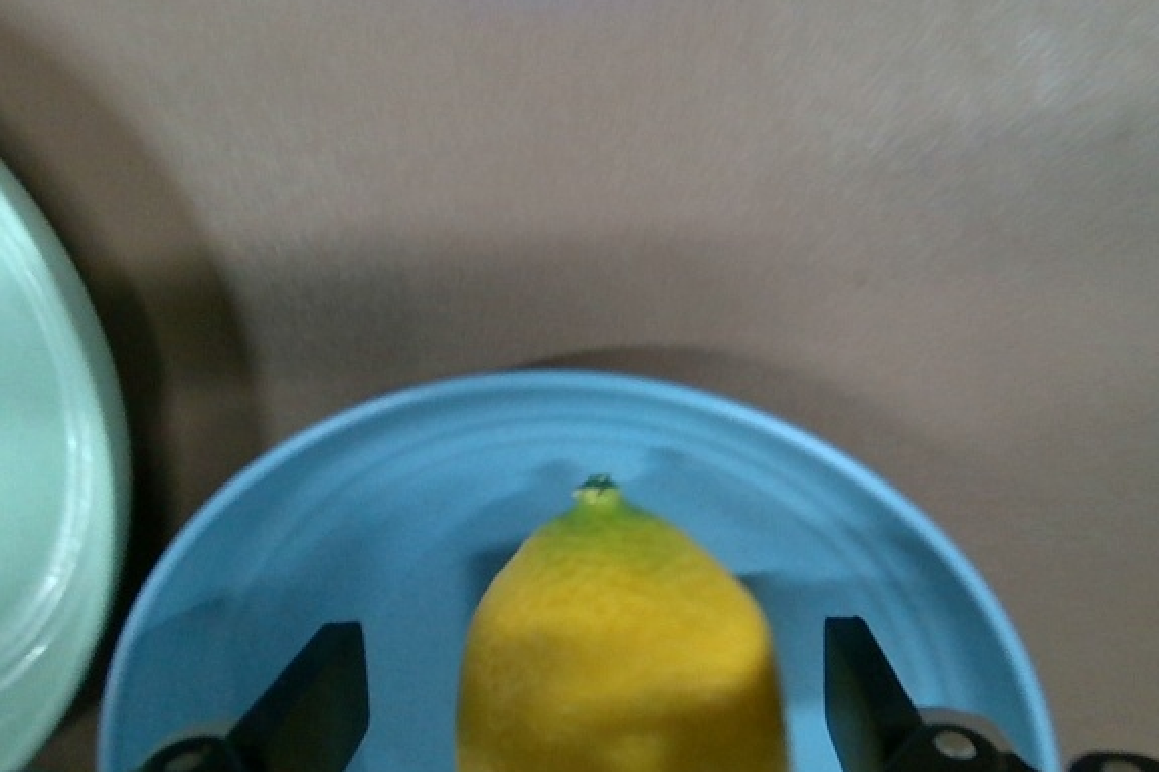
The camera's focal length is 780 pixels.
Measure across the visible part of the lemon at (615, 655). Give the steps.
Actual size ≈ 5.3 cm
Opposite edges: (465, 655), (773, 655)
Apparent size = 773 - 465 = 308 px
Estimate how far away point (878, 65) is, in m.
0.15
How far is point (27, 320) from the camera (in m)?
0.15
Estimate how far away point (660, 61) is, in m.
0.15
